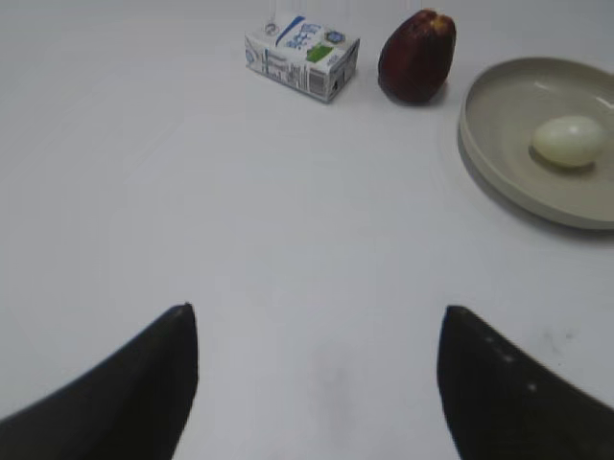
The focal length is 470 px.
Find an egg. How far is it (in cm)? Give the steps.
Pixel: (570, 141)
Opposite edges: (569, 116), (569, 167)
Apparent span = 167 - 116 = 51 px
Real span ~ 4.7 cm
Depth = focal length * real span / apparent span = 470 * 4.7 / 51 = 43.3 cm
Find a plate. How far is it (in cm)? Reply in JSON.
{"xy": [519, 95], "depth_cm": 51.3}
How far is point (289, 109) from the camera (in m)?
0.488
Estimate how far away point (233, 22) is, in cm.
56.7
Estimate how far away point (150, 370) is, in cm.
8.8
